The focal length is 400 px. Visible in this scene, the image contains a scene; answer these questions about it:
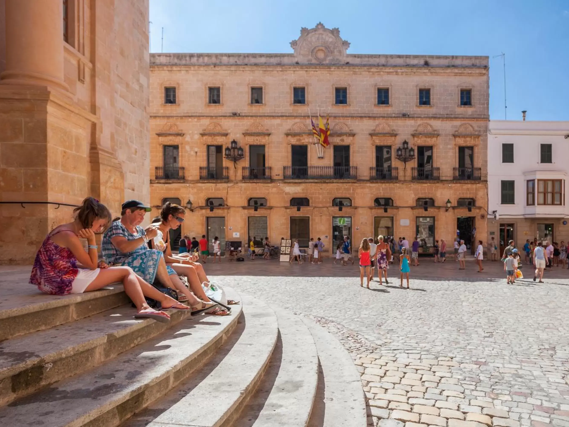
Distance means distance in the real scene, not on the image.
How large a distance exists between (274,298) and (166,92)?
2048cm

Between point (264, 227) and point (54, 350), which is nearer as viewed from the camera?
point (54, 350)

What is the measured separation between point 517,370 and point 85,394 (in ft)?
15.4

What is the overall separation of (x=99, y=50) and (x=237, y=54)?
19.2 meters

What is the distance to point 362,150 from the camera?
26.1 meters

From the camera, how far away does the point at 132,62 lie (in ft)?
33.2

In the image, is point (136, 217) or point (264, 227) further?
point (264, 227)

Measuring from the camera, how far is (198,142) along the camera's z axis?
26.0m

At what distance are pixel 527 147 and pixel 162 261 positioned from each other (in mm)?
29408

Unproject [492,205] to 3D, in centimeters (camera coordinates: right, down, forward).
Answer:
(1407, -52, 2690)

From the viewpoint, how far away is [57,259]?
12.1 ft

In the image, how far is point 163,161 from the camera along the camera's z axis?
26.2 metres

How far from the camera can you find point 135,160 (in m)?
10.3

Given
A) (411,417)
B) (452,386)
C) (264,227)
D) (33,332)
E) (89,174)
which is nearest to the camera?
(33,332)

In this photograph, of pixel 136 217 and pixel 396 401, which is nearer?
pixel 396 401

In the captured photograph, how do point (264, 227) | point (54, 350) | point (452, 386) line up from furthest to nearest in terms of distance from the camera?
point (264, 227) > point (452, 386) > point (54, 350)

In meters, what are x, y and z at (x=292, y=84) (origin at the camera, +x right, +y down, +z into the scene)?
(0.51, -8.47, 26.15)

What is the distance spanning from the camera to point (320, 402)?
11.5 feet

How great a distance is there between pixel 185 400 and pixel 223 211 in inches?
918

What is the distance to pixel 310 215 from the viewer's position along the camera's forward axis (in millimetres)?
25826

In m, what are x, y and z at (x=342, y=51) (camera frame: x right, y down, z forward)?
(3.82, -10.65, 26.22)

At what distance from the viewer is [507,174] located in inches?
1064

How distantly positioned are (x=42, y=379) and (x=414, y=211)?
2547 centimetres
